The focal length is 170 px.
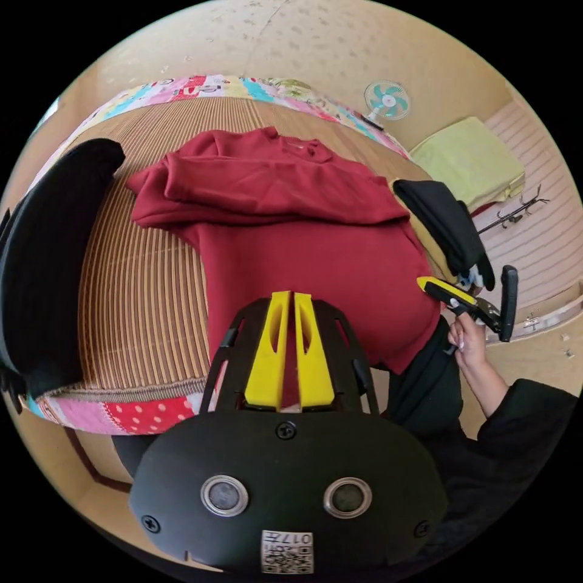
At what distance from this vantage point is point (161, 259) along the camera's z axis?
15.0cm

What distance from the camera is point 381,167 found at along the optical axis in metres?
0.47

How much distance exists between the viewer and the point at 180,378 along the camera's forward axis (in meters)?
0.13

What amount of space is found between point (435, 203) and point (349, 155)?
29.2cm

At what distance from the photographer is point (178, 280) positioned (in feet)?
0.50

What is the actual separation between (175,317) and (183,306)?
0.041ft

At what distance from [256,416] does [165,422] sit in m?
0.16

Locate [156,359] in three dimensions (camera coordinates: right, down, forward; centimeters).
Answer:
(-12.8, 5.9, 12.3)

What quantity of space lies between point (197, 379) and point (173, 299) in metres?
0.08

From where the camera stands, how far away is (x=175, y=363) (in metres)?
0.13

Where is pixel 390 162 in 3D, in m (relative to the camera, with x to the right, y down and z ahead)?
(0.440, -0.608, 0.555)

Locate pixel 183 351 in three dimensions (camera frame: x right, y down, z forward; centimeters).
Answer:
(-10.1, 5.1, 13.4)

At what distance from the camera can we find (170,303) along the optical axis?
0.14m

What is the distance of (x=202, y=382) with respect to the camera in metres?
0.13

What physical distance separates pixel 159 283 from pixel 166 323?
0.04 metres

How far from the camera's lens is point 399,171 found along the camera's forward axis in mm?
553

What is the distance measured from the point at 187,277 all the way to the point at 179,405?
5.01 inches

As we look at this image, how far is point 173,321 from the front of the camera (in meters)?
0.14
